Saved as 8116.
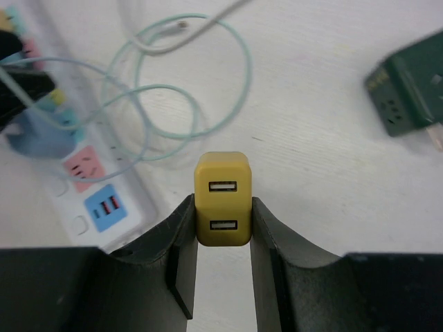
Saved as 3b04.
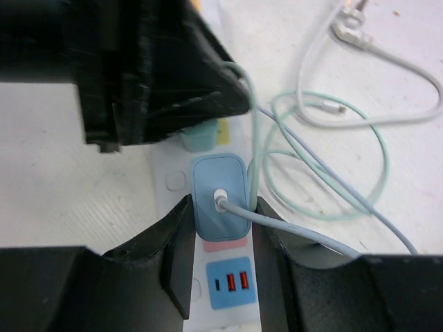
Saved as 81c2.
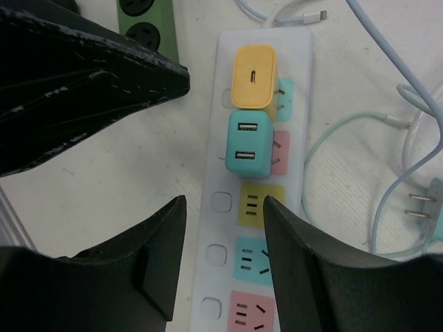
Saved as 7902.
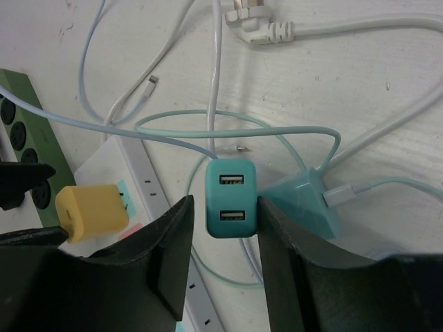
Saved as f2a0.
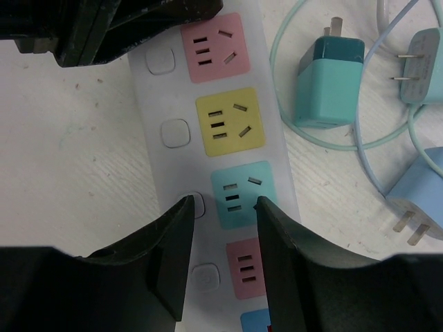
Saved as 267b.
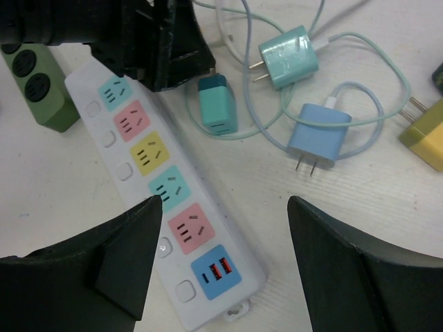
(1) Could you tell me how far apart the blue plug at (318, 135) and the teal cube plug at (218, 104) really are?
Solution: Roughly 8.9 centimetres
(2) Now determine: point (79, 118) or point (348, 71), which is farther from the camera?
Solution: Point (79, 118)
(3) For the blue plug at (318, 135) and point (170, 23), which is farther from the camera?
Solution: The blue plug at (318, 135)
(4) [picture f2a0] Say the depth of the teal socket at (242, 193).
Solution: Roughly 15.3 centimetres
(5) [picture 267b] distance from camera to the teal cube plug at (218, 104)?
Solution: Roughly 23.8 centimetres
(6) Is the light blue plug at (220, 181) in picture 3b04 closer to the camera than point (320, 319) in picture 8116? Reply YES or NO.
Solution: NO
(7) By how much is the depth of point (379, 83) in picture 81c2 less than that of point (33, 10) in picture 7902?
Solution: 15.6 centimetres
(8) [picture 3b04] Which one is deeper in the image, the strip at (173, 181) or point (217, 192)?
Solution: The strip at (173, 181)
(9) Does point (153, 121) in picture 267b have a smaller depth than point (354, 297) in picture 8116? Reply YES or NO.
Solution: NO
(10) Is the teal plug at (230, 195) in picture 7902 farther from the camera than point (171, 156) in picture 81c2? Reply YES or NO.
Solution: NO
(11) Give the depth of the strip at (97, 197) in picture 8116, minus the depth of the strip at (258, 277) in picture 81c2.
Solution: 4.5 centimetres
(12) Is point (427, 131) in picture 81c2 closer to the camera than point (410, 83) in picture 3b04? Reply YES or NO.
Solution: YES
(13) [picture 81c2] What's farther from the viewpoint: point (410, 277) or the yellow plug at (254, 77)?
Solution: The yellow plug at (254, 77)
